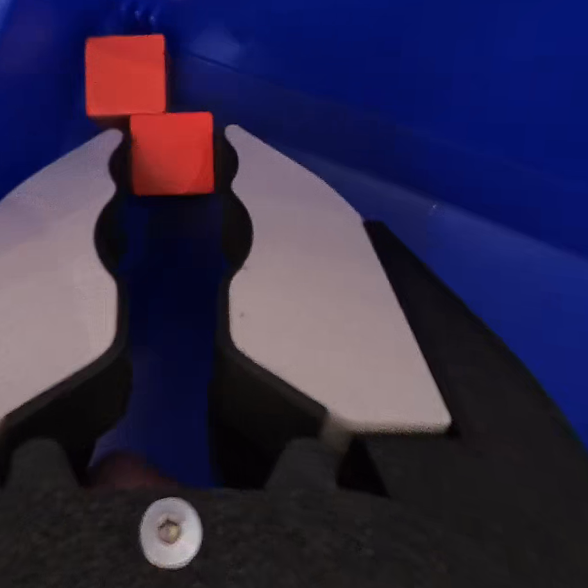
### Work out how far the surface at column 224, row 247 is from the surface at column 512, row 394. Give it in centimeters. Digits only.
5.6

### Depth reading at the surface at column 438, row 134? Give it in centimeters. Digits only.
14.6

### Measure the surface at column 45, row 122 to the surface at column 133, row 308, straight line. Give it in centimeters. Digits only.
5.7

